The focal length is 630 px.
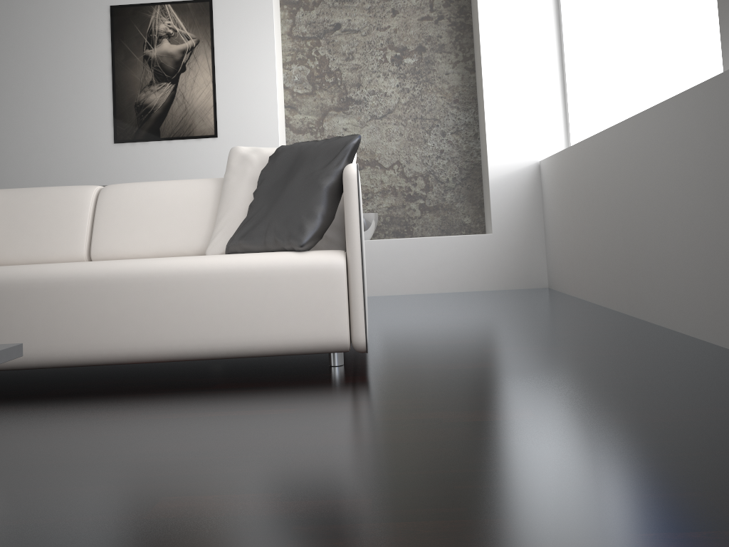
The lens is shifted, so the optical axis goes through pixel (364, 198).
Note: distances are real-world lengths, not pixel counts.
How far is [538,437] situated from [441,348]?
1015 millimetres

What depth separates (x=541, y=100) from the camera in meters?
4.36

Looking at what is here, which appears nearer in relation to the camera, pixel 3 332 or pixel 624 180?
pixel 3 332

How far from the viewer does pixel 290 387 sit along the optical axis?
5.90 ft

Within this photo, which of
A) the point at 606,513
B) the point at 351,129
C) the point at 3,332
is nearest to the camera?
the point at 606,513

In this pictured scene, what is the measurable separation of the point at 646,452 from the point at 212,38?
13.2ft

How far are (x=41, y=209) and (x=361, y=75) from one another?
8.74 feet

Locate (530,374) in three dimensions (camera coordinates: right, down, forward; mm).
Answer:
(476, 506, 1803)

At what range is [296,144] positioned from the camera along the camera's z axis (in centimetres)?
243

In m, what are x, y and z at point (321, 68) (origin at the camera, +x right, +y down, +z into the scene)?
(-0.32, -0.98, 4.72)

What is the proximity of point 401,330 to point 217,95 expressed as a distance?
8.08 feet

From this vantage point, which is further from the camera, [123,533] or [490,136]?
[490,136]

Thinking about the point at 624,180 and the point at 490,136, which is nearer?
the point at 624,180

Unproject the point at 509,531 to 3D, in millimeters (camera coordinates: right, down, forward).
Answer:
(202, 466, 876)

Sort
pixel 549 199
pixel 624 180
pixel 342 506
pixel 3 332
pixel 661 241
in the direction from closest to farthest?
pixel 342 506
pixel 3 332
pixel 661 241
pixel 624 180
pixel 549 199

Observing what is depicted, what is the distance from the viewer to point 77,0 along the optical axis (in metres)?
4.54

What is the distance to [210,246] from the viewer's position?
2.45 meters

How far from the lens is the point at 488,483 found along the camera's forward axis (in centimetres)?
104

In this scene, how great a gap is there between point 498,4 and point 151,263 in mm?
3312

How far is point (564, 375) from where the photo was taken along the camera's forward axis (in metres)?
1.76

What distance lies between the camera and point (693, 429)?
4.14ft

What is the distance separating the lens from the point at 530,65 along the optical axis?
14.4ft

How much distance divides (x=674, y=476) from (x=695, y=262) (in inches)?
53.1
